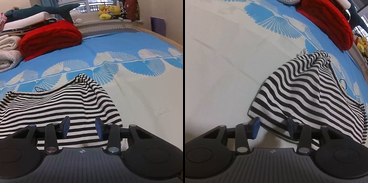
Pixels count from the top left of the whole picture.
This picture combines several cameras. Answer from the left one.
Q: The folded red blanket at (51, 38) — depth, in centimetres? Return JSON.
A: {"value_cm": 73.4}
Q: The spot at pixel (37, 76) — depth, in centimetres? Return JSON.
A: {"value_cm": 54.5}
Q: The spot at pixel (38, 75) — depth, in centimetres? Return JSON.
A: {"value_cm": 55.4}
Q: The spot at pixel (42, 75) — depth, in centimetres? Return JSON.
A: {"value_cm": 54.4}
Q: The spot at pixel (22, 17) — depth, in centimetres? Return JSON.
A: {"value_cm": 67.7}
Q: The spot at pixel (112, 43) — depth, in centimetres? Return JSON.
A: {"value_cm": 77.0}
